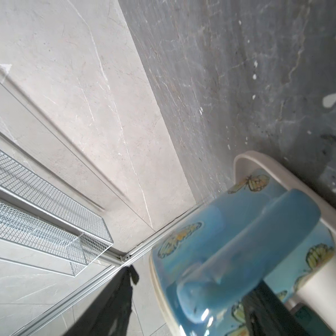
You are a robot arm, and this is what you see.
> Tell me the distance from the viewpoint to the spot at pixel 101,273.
approximately 87.1 cm
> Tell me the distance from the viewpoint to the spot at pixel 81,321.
approximately 6.3 cm
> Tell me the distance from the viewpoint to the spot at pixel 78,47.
approximately 34.6 cm
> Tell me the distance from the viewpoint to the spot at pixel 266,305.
approximately 6.5 cm
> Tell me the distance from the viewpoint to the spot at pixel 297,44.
approximately 7.8 cm
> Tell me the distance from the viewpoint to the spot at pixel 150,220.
approximately 80.5 cm
